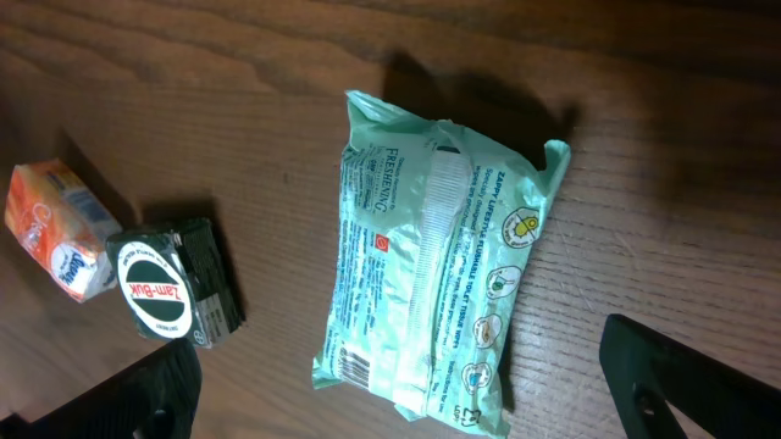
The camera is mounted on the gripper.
Is the teal packet misaligned with the gripper by more than 2 centimeters, going by the line the gripper points along? Write 1 for yes and 0 for no. 1
Given a maximum fingertip travel of 3 centimeters, is the barcode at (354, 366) out of reach of the gripper? Write 1 for yes and 0 for no. 1
